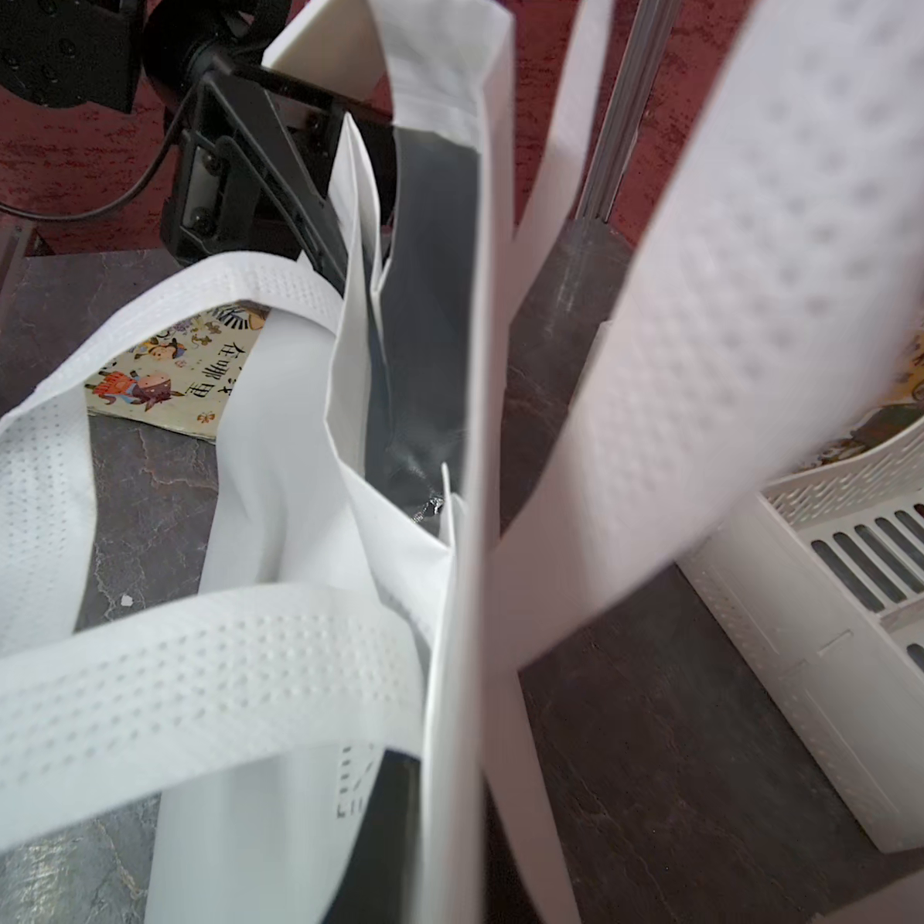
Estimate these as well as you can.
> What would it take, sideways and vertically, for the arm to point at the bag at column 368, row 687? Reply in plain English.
0.3 in left and 0.9 in up to line up with the bag.
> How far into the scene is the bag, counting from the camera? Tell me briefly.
It's 3.1 in away.
